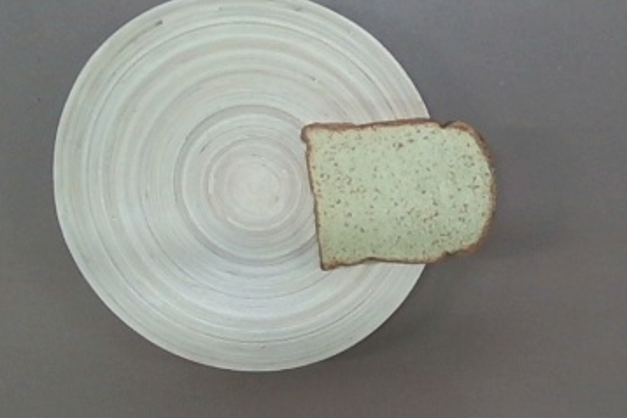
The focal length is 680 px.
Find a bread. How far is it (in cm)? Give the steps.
Location: (405, 189)
Endpoints: (314, 197), (494, 187)
Size in pixels = sqrt((494 - 314)^2 + (197 - 187)^2) = 180 px
Real size: about 13.8 cm
Depth = focal length * real size / size in pixels = 680 * 13.8 / 180 = 52.1 cm
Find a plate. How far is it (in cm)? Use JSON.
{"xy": [183, 196], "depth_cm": 54.5}
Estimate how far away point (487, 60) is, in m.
0.537
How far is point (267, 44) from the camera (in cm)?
50.4
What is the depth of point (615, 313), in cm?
59.5
